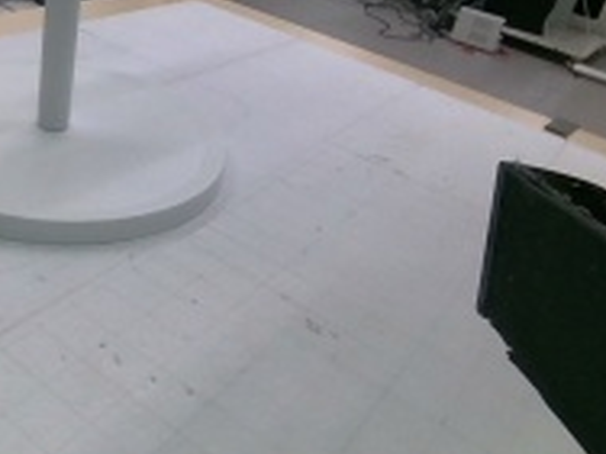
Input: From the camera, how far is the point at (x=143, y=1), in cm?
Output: approximately 67.8 cm
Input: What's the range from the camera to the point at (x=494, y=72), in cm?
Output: approximately 301.6 cm
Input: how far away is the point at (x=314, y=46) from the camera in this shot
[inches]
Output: approximately 27.1 in
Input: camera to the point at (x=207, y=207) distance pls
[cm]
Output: approximately 38.1 cm
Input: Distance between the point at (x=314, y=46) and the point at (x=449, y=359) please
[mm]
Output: approximately 429 mm
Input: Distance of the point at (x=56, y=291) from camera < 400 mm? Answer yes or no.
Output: yes
